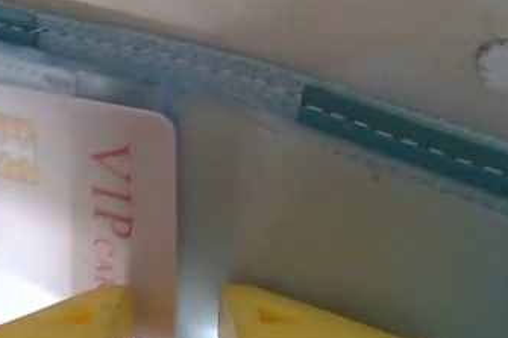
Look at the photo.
Input: What's the lateral misalignment of the card holder at <501, 255> relative to the jaws?
Output: That's 4.0 centimeters to the right.
Input: In the gripper's own coordinates, how far up or down is the card holder at <501, 255> from its approach axis?
Output: The card holder at <501, 255> is 2.2 centimeters up.
